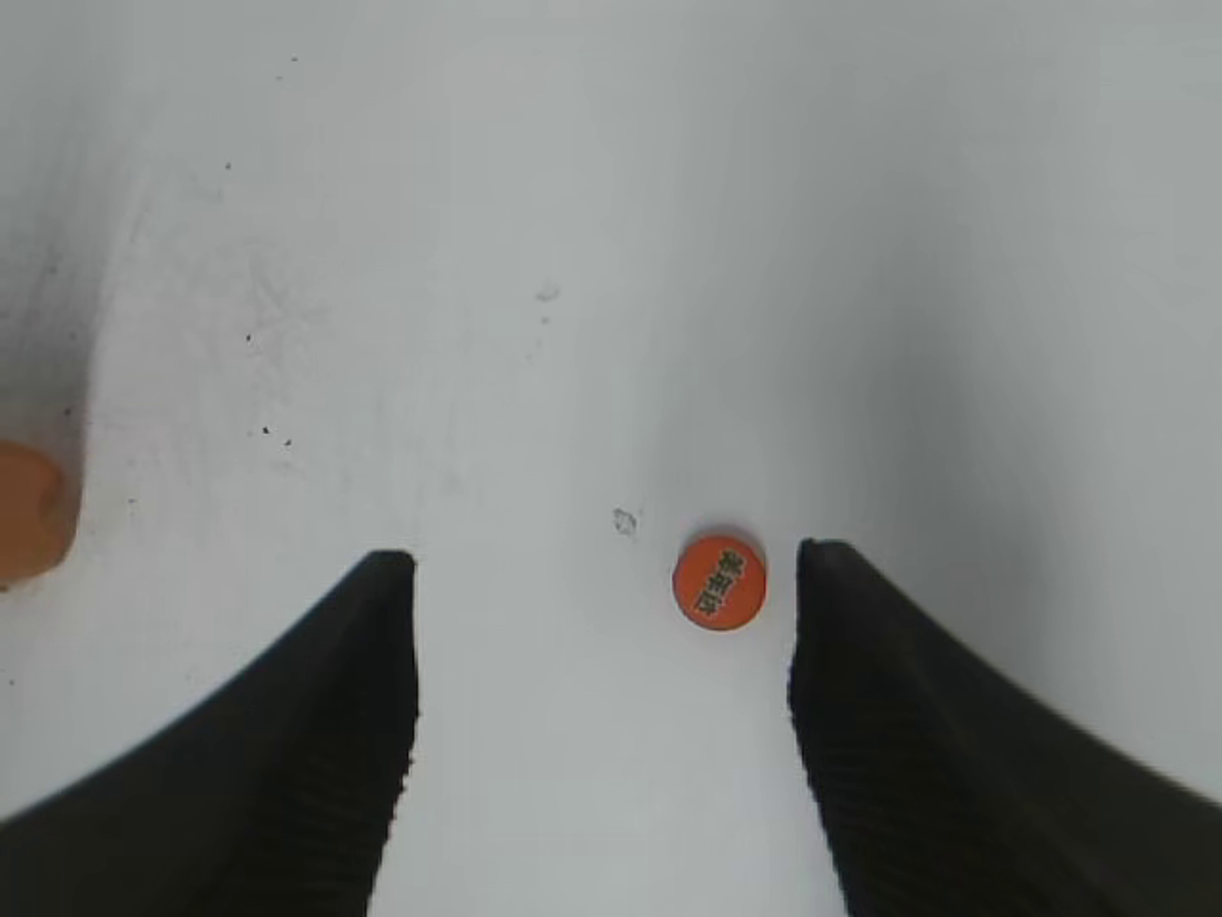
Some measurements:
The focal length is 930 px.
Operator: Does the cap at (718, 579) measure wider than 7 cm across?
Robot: No
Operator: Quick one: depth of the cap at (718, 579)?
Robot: 0.285 m
